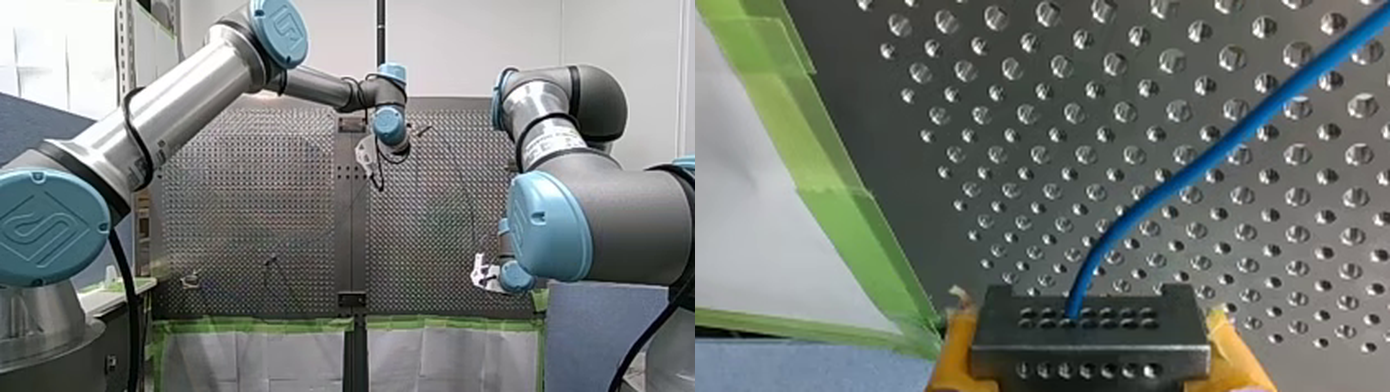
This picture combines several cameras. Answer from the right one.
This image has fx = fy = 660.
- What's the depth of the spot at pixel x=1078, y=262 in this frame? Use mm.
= 320
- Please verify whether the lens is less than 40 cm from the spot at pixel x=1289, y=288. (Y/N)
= Y
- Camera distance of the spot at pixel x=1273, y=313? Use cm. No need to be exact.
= 30
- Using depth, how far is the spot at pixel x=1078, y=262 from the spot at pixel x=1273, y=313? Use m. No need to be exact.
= 0.09
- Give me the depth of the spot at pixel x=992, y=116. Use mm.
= 273
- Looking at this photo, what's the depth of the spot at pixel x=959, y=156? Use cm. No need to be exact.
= 30
